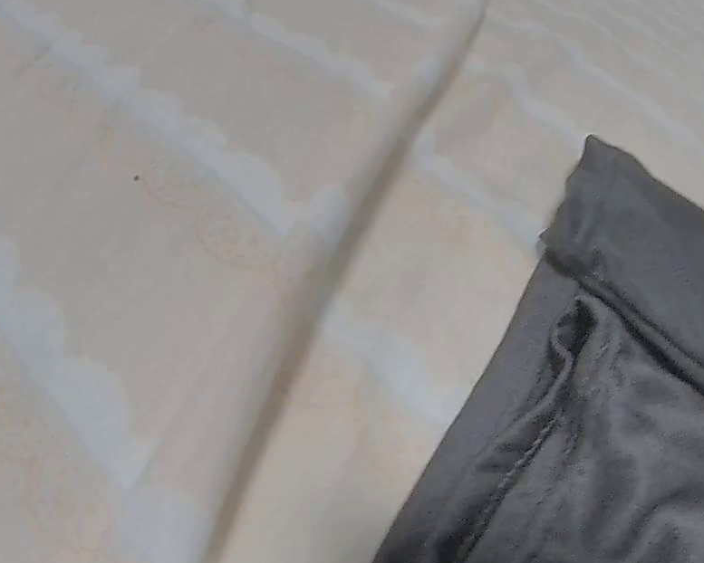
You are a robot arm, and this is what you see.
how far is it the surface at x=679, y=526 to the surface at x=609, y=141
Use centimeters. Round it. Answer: 19 cm.
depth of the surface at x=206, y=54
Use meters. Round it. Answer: 0.20 m.
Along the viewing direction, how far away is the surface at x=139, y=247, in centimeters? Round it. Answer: 14 cm.
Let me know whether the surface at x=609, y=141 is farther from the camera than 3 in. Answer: Yes.
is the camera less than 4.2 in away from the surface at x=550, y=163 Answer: No.
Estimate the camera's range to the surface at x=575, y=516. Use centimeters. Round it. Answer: 9 cm.
